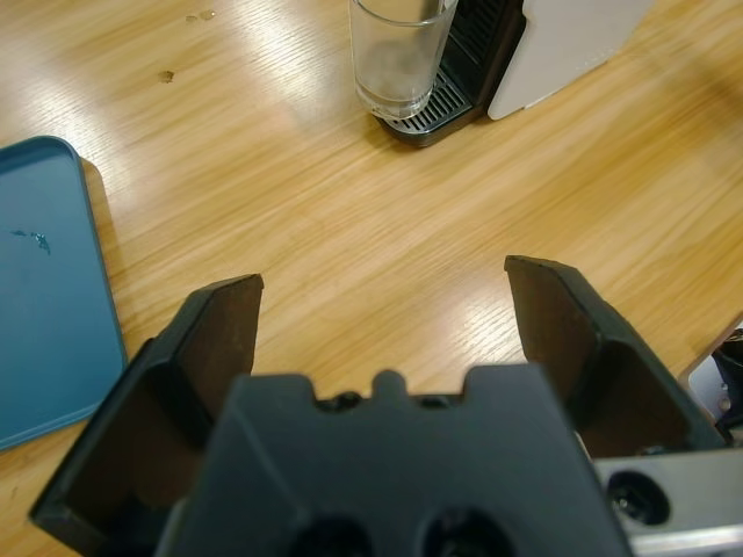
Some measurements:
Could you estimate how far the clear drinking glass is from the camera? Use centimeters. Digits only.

22.6

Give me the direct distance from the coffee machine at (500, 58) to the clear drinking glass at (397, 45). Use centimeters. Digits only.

8.6

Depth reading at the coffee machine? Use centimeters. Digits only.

25.6

